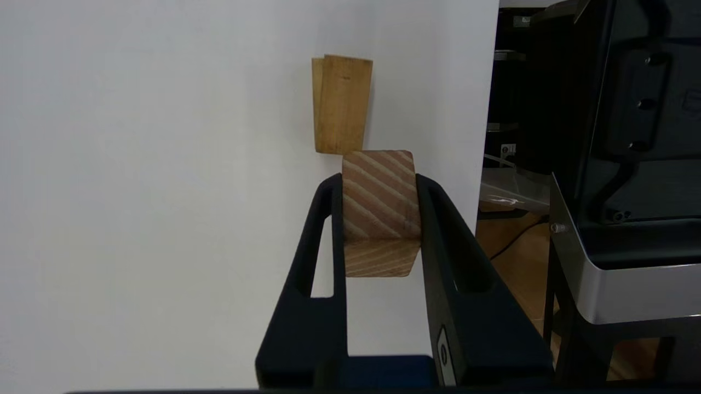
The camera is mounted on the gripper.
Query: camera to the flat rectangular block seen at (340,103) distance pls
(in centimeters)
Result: 22.6 cm
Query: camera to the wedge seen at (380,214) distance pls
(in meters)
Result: 0.111 m
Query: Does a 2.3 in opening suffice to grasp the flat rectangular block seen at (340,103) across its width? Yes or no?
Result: yes
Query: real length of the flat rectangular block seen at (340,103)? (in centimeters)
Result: 6.1 cm
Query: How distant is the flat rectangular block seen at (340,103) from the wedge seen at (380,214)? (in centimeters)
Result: 13.4 cm
